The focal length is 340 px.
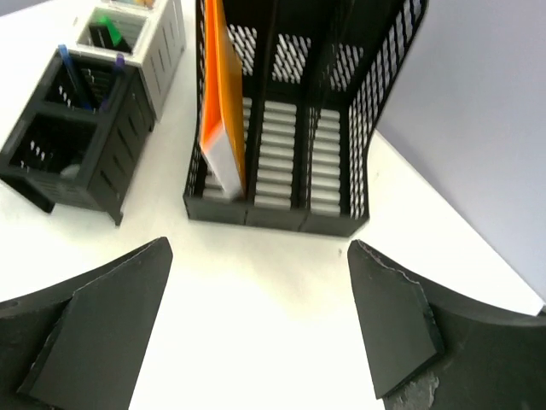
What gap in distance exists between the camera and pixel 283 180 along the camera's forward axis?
546 mm

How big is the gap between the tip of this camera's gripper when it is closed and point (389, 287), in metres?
0.07

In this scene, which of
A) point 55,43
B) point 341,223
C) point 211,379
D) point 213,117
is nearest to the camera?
point 213,117

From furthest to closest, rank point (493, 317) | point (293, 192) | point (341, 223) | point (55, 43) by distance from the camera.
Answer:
point (55, 43), point (293, 192), point (341, 223), point (493, 317)

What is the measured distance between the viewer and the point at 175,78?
1.964 ft

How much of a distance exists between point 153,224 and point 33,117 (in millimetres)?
199

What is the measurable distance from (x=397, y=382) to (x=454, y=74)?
1.634 ft

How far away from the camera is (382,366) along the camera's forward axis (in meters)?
0.11

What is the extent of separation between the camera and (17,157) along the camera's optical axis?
1.265 feet

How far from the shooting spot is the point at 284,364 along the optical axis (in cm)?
44.7

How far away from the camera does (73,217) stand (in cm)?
48.3

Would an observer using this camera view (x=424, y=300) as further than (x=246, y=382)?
No

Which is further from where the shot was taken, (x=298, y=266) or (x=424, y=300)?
(x=298, y=266)

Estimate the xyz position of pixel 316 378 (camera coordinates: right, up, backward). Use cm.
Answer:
(5.7, -22.6, -44.4)

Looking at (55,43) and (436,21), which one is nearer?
(436,21)

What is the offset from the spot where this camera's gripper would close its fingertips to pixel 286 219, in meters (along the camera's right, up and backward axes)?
(0.025, 0.002, -0.333)

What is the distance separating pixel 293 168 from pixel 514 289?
0.41 metres

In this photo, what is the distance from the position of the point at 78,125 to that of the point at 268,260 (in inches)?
12.26

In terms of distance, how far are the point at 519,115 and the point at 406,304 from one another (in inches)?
18.58

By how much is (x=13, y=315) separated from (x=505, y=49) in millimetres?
521

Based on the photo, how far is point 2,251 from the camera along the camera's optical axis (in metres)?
0.45

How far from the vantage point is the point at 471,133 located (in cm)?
49.9

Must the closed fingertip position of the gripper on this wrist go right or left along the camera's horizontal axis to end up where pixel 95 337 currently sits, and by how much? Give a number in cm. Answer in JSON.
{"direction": "left", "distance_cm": 4.1}

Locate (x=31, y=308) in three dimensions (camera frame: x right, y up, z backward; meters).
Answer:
(-0.052, -0.021, -0.071)

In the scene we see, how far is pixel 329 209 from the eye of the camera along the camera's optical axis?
53.8 cm

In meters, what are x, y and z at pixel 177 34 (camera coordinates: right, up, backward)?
(-0.170, 0.312, -0.590)

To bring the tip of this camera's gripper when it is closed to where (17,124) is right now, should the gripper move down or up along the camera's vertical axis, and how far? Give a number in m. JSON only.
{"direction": "up", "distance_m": 0.117}
